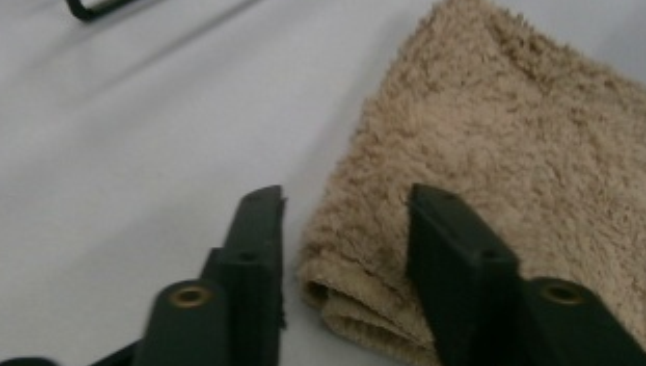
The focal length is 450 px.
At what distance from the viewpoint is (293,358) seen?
0.114 metres

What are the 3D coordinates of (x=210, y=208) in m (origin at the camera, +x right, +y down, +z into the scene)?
(-0.032, 0.007, 0.127)

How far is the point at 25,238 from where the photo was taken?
11.1 centimetres

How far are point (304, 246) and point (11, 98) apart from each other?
0.326 ft

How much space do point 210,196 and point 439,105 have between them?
3.12 inches

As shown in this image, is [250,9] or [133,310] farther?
[250,9]

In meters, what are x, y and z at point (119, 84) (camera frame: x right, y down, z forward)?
(-0.064, -0.031, 0.139)

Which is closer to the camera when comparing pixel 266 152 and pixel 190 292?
pixel 190 292

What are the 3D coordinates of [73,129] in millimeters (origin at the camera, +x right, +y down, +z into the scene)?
(-73, -15, 128)

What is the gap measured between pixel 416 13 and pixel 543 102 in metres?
0.062

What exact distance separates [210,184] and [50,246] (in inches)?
1.76

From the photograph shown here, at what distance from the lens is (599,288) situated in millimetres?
119

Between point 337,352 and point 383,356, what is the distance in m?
0.013

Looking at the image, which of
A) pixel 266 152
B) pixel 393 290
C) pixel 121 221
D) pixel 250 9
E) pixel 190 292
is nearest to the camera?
pixel 190 292

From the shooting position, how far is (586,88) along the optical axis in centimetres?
17.4

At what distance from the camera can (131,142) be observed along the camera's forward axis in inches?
5.16

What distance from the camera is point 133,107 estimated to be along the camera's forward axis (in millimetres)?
137

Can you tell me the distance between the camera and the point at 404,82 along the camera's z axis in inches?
6.06

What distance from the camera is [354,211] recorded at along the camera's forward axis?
0.346 feet

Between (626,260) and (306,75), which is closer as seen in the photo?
(626,260)

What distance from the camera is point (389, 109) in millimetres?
143

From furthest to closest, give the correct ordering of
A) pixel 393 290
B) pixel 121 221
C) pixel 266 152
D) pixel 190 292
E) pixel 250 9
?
pixel 250 9 > pixel 266 152 > pixel 121 221 > pixel 393 290 > pixel 190 292

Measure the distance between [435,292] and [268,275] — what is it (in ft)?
0.108
